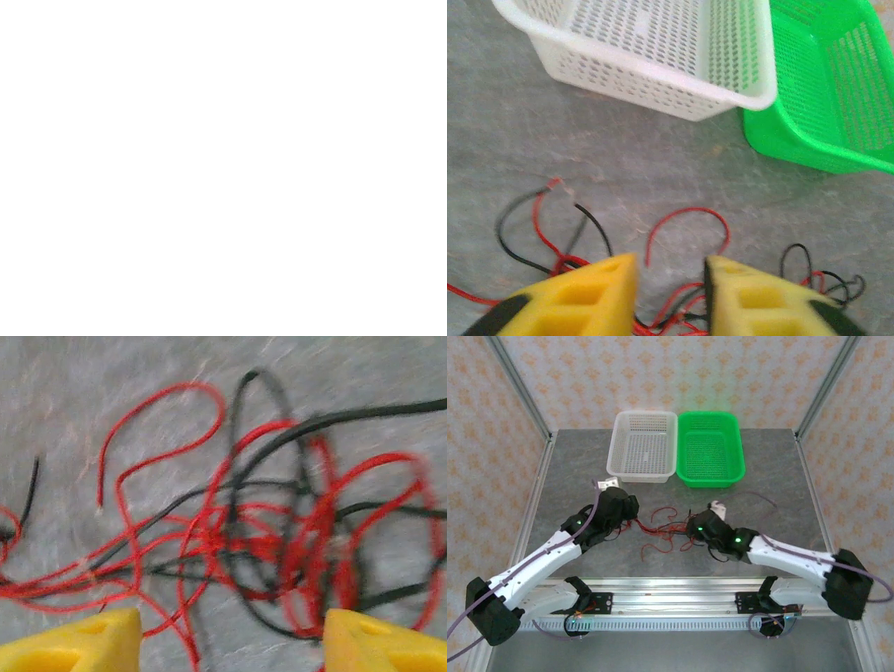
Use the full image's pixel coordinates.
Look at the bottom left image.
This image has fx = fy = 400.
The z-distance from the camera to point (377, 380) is 7.3 inches.
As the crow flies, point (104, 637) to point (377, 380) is 6.6 inches.
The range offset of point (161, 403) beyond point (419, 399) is 3.0 inches.
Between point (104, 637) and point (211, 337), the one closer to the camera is point (104, 637).
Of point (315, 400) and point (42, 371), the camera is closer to point (315, 400).
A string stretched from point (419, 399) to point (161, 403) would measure 5.9 inches.
